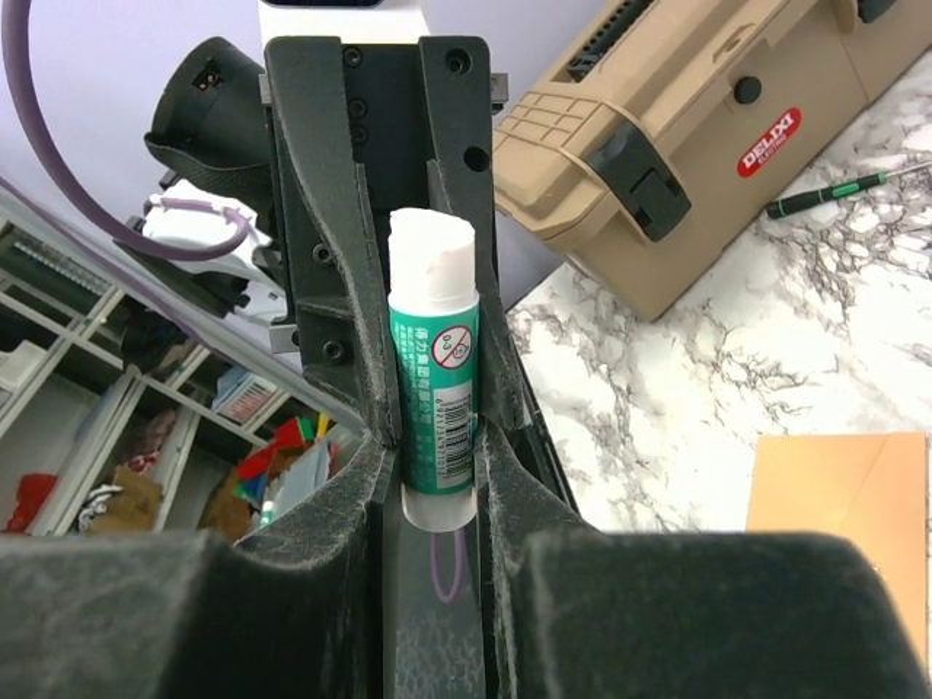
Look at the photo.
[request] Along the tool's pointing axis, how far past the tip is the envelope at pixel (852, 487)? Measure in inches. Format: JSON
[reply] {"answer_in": 3.9}
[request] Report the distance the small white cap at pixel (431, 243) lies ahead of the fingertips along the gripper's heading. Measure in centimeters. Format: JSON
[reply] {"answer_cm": 0.8}
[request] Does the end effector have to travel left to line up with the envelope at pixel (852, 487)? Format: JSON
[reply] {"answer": false}
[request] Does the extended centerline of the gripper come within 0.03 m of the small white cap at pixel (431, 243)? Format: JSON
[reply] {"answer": false}
